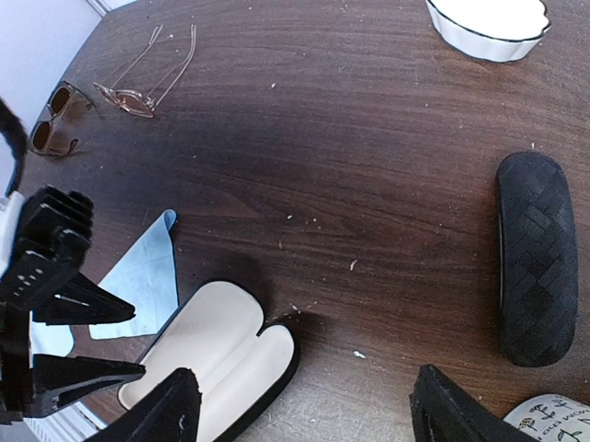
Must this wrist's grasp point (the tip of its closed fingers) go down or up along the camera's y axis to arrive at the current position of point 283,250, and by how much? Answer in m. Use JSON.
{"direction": "up", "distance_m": 0.028}

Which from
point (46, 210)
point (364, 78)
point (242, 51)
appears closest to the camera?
point (46, 210)

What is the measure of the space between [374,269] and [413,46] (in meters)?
0.237

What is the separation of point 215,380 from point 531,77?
41.1 centimetres

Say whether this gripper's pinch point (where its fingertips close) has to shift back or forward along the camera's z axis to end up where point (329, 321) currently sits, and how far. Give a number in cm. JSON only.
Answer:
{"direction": "forward", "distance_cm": 13.6}

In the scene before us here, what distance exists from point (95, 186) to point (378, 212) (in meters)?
0.350

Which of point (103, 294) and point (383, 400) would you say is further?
point (383, 400)

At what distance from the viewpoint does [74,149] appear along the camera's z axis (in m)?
0.396

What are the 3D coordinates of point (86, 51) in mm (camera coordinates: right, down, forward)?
(-482, -380, 520)

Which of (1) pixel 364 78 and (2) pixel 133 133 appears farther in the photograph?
(2) pixel 133 133

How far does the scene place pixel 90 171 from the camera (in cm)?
36.4

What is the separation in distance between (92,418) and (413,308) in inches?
14.31

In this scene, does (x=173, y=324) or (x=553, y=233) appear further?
(x=173, y=324)

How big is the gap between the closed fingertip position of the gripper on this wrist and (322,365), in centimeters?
14.0

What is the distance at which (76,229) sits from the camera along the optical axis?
0.091m

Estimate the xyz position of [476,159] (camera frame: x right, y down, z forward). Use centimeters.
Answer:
(14.9, -5.0, 23.3)

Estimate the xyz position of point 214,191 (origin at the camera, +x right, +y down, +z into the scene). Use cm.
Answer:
(-8.2, -2.7, 29.2)

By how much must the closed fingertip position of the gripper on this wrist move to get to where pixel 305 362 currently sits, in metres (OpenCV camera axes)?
(0.003, 0.055, 0.131)

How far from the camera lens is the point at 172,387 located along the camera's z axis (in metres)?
0.078

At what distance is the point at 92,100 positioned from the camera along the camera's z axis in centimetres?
42.6

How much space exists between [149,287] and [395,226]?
0.771 feet

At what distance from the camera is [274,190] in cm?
27.4

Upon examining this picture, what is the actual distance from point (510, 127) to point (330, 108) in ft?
0.564

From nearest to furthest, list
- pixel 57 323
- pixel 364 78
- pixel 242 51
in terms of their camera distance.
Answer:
1. pixel 57 323
2. pixel 364 78
3. pixel 242 51

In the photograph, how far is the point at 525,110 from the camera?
231 mm

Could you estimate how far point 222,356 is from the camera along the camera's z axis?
22.1cm

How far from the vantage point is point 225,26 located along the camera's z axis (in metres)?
0.378
